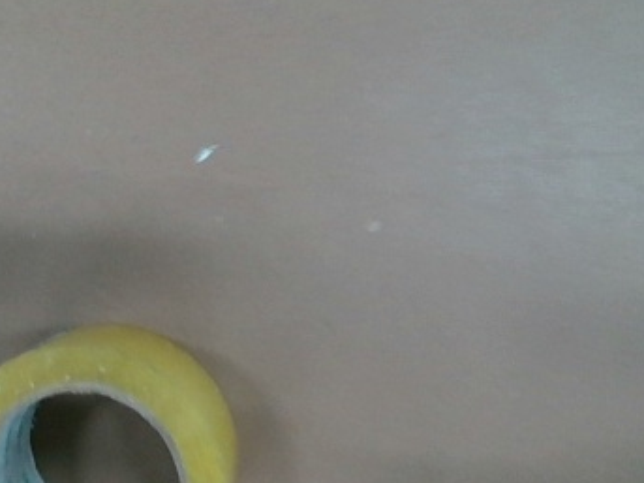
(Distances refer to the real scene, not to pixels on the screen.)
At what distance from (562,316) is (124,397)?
173 millimetres

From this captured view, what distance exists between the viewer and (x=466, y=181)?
0.962 ft

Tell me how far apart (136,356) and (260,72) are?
11.9 cm

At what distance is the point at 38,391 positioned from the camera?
0.803ft

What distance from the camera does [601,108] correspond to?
0.965 feet

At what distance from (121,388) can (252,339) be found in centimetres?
6.5

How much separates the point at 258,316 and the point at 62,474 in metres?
0.106

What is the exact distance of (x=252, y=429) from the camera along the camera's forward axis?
0.294 m

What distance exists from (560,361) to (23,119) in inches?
9.27

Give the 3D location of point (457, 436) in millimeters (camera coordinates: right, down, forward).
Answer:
(55, 80, 298)

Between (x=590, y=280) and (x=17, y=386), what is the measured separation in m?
0.221

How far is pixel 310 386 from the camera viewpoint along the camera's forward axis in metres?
0.295

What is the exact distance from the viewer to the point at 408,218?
293 millimetres

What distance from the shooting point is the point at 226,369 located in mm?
293

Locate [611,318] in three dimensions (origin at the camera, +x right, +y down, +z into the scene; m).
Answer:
(0.113, 0.031, 0.298)

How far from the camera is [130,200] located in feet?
0.947

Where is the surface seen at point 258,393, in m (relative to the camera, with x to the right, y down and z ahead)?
(-0.026, 0.063, 0.294)

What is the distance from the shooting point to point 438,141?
0.958 ft
